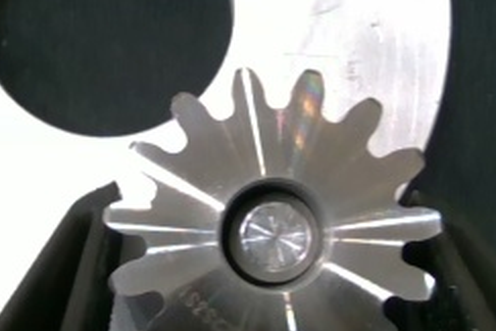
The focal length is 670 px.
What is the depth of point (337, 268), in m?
0.10
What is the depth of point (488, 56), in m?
0.14
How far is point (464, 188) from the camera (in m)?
0.14
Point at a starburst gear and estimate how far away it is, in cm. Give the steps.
Pixel: (274, 223)
Edges: (141, 238), (427, 238)
Size in the image = 427 - 141 = 286 px
Physical size: about 4.2 cm
Depth = focal length * physical size / size in the image = 670 * 4.2 / 286 = 9.8 cm
